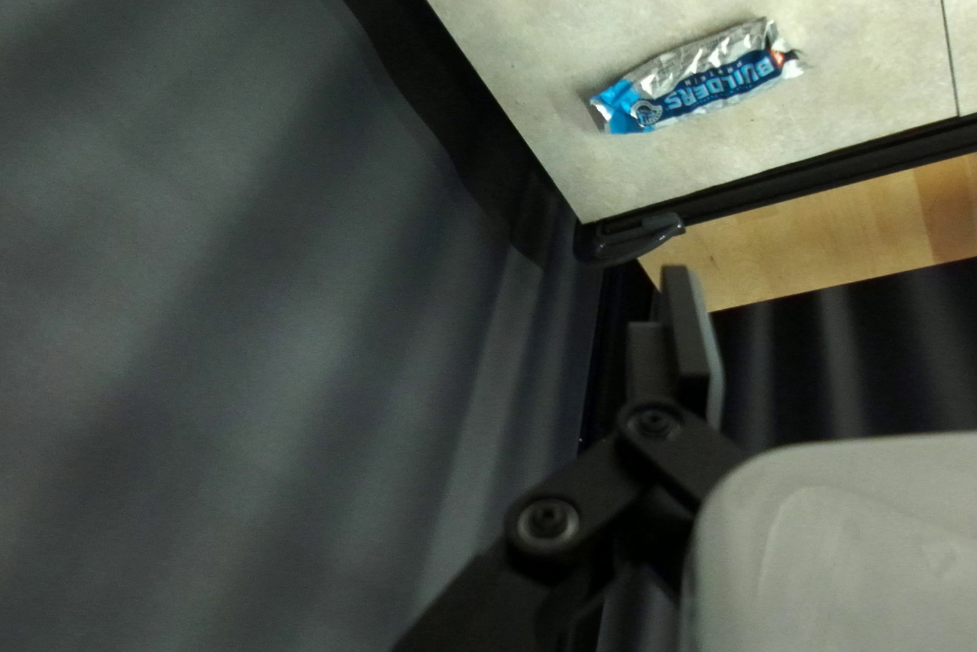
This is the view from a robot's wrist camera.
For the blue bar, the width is 2 inches.
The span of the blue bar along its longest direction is 5 inches.
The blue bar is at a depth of 19 inches.
